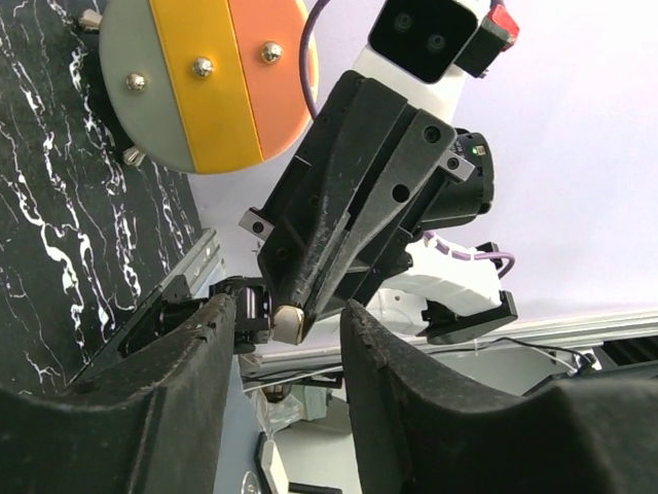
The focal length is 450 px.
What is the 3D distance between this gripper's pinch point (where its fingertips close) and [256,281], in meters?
0.392

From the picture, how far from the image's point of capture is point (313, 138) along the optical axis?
217 millimetres

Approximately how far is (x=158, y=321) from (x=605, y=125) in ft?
2.404

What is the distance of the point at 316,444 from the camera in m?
3.006

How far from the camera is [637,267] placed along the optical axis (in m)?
0.832

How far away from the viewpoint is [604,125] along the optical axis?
735 mm

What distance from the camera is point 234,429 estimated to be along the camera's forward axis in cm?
77.5

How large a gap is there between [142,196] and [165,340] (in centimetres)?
51.9

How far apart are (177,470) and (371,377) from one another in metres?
0.038

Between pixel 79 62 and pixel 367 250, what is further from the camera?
pixel 79 62

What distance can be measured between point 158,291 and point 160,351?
1.688ft

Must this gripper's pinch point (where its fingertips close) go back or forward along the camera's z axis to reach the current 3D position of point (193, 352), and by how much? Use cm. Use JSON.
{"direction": "back", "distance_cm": 5.8}

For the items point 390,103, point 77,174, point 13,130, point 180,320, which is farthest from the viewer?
point 180,320

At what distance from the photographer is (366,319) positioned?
116 mm

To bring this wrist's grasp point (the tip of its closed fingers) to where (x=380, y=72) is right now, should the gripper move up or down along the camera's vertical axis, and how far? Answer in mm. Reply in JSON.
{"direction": "up", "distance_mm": 106}

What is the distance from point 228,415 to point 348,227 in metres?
0.671

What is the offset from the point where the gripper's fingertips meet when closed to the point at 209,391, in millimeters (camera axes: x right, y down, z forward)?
(-11, 12, -55)

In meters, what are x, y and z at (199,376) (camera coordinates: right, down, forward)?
(-0.025, 0.025, 0.085)

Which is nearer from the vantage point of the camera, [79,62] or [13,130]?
[13,130]

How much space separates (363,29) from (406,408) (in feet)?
2.378

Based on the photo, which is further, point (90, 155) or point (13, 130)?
point (90, 155)

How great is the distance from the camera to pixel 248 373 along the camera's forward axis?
87.7 centimetres

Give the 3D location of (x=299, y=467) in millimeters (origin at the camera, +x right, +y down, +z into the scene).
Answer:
(-191, 1412, 2815)

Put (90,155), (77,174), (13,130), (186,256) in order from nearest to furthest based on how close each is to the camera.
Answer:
(13,130) → (77,174) → (90,155) → (186,256)

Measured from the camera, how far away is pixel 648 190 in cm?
77.5

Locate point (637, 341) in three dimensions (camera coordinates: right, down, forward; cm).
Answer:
(59.7, 18.3, 90.4)

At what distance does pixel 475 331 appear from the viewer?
545 millimetres
